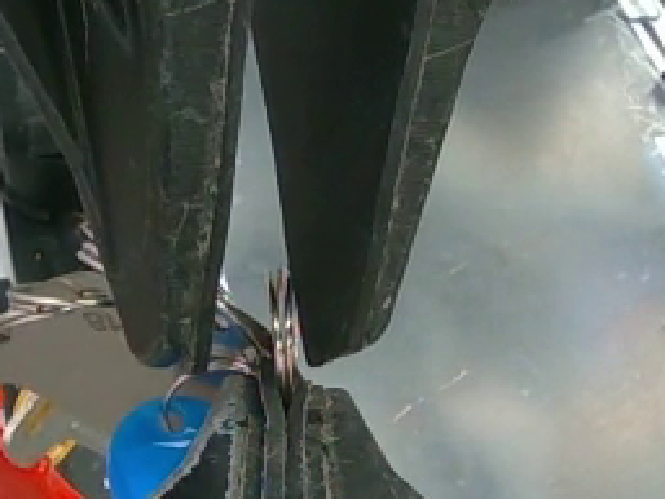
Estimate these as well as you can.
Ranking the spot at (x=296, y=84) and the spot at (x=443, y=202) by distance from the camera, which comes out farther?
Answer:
spot at (x=443, y=202)
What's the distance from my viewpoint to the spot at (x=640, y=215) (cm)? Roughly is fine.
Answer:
70
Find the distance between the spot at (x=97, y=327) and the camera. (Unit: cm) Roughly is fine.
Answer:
14
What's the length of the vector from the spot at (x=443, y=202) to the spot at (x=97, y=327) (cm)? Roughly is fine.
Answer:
54
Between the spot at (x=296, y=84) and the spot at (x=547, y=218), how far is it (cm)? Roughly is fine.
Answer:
56
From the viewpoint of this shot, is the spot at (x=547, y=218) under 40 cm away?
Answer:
No
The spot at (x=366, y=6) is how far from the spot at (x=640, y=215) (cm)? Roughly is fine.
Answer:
61
